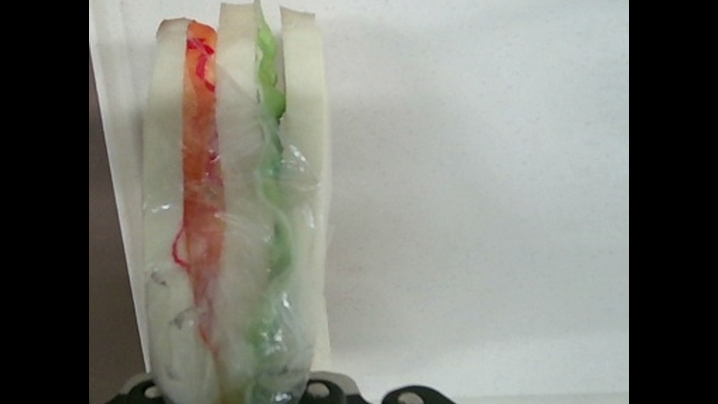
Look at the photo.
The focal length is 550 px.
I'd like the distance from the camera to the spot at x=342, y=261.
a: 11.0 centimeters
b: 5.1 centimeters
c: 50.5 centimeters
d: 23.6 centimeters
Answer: d: 23.6 centimeters
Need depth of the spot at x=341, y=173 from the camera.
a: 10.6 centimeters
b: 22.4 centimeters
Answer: b: 22.4 centimeters
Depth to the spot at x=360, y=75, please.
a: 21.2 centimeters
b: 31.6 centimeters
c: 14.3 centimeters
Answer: a: 21.2 centimeters
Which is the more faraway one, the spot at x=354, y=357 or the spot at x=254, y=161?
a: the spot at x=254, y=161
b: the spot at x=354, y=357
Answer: b: the spot at x=354, y=357
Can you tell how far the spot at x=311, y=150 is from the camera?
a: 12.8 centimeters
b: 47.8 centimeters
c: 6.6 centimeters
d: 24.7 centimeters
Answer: a: 12.8 centimeters
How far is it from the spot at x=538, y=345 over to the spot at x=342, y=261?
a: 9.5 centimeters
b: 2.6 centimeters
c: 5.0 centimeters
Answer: a: 9.5 centimeters
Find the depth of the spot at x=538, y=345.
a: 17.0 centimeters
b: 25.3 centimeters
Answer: b: 25.3 centimeters
